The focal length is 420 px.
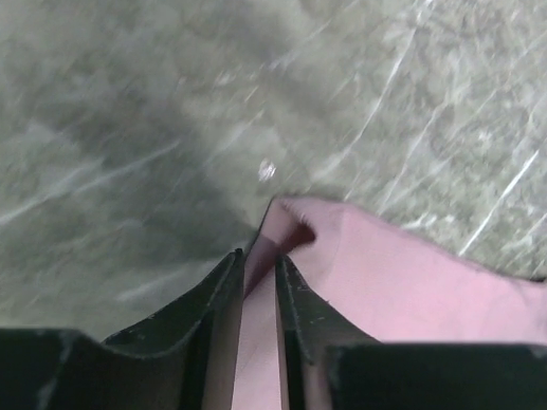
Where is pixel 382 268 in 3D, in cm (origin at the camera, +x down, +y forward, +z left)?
(3.1, 20.1, -5.3)

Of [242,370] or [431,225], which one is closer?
[242,370]

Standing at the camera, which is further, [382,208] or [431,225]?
[431,225]

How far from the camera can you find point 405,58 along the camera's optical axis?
15.4 centimetres

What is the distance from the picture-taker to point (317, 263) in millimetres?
176

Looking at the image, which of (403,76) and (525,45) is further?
(525,45)

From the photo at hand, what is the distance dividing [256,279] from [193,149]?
6.1 centimetres

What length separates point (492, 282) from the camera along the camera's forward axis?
0.877ft

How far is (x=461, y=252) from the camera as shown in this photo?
0.24 m

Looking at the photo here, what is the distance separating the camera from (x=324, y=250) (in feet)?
0.57

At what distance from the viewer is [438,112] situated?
17.6 cm

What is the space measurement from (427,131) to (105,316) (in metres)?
0.15

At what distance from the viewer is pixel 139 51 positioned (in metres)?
0.11

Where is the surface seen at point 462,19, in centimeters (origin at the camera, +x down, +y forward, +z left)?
(-7.2, 15.9, -7.3)

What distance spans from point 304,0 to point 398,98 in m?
0.06

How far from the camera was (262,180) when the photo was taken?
14.7 centimetres

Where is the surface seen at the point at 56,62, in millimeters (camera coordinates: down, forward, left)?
(-35, 101, 53)

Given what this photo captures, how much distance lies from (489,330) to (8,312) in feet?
0.97

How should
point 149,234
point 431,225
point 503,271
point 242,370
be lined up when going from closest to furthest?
1. point 149,234
2. point 242,370
3. point 431,225
4. point 503,271

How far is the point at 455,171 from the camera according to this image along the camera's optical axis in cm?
20.0

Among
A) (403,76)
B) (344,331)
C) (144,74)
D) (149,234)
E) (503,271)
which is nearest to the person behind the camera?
(344,331)

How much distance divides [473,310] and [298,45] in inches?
8.66

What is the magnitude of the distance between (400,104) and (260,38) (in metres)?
0.07
